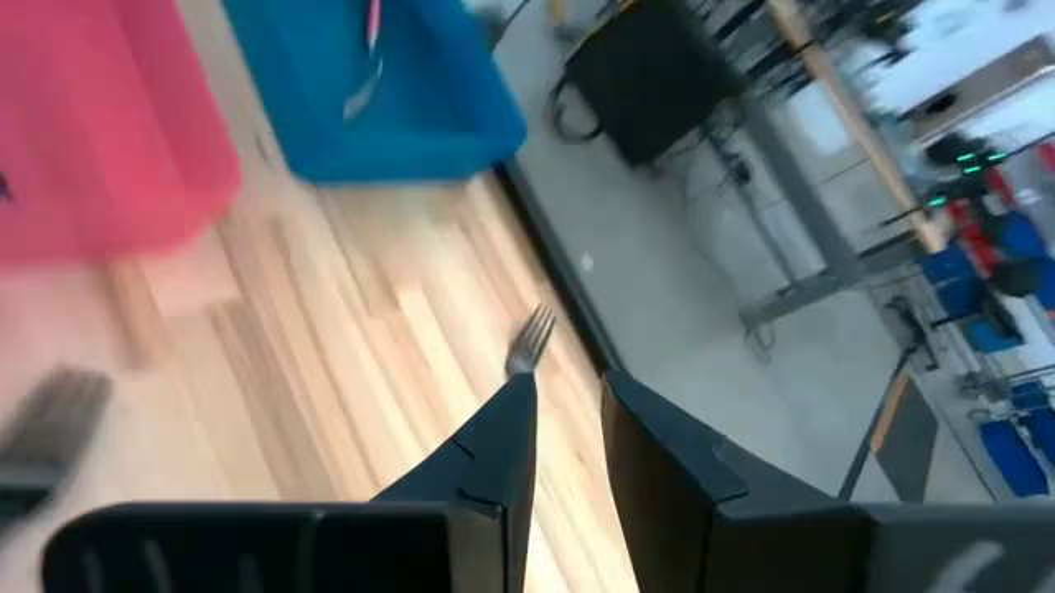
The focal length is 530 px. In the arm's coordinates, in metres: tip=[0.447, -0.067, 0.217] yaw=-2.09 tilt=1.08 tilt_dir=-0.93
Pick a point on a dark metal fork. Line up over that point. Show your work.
Dark metal fork: pixel (533, 338)
Going straight down, the gripper lands at: (271, 538)
Offset right in the picture ≈ 0.162 m
Offset up in the picture ≈ 0.166 m
Picture right, in the arm's axes = (cos(yaw), sin(yaw)) = (cos(-2.09), sin(-2.09)) = (-0.496, -0.868)
Picture up, in the arm's axes = (-sin(yaw), cos(yaw)) = (0.868, -0.496)
Move = offset right * picture right + offset up * picture up = 0.162 * (-0.496, -0.868) + 0.166 * (0.868, -0.496) = (0.064, -0.223) m
Target = tip + move = (0.447, -0.067) + (0.064, -0.223) = (0.511, -0.290) m
Length of the move = sqrt(0.064^2 + (-0.223)^2) = 0.232 m
Lined up before moving (within 0.02 m)? 0.232 >= 0.02, so no
